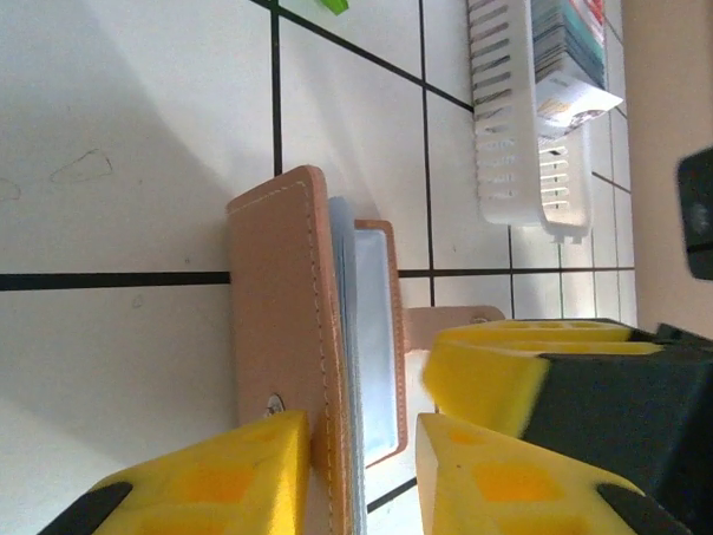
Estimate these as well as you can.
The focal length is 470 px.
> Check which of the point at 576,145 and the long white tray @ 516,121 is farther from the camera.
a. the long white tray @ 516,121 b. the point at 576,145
b
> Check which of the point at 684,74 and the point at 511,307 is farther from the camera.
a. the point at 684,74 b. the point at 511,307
a
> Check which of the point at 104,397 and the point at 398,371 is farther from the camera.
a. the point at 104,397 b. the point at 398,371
b
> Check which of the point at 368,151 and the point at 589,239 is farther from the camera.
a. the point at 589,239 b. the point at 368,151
a
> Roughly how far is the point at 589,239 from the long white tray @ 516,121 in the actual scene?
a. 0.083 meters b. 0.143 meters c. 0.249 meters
c
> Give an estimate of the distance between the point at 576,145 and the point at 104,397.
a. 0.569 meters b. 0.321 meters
b
